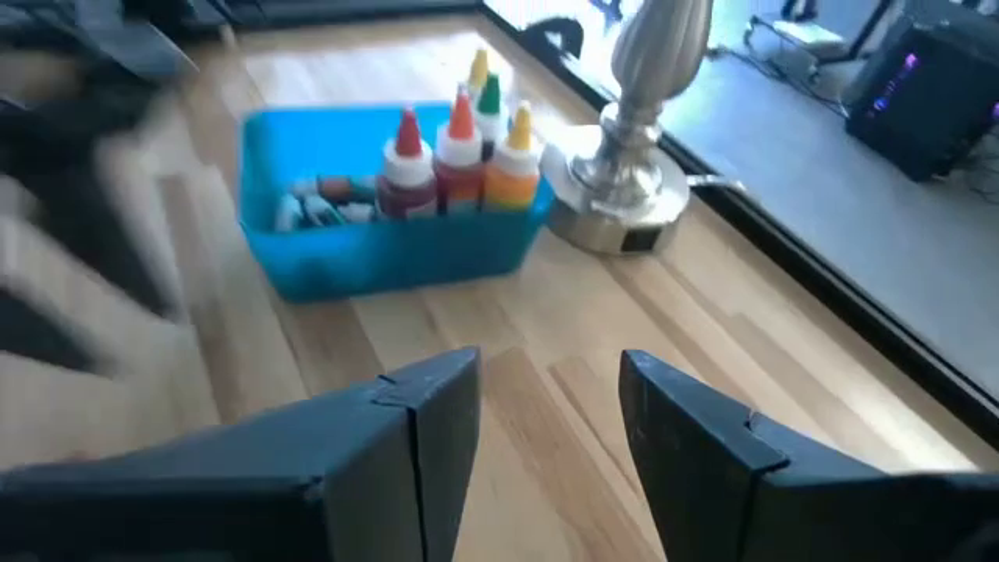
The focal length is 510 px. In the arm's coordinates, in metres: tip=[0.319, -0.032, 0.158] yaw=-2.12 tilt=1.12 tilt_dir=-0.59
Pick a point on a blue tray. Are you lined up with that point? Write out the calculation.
Blue tray: at (337, 256)
Going straight down, the gripper lands: below the image
Gap right in the image ≈ -0.100 m
Gap up in the image ≈ 0.150 m
Image right, in the arm's axes = (cos(yaw), sin(yaw)) = (cos(-2.12), sin(-2.12)) = (-0.522, -0.853)
Image up, in the arm's axes = (-sin(yaw), cos(yaw)) = (0.853, -0.522)
Move = gap right × image right + gap up × image up = -0.100 × (-0.522, -0.853) + 0.150 × (0.853, -0.522) = (0.180, 0.007) m
Goal = tip + move = (0.319, -0.032) + (0.180, 0.007) = (0.499, -0.025) m
Length of the move = √(0.180² + 0.007²) = 0.180 m
Lined up (within 0.02 m)? 0.180 ≥ 0.02, so no
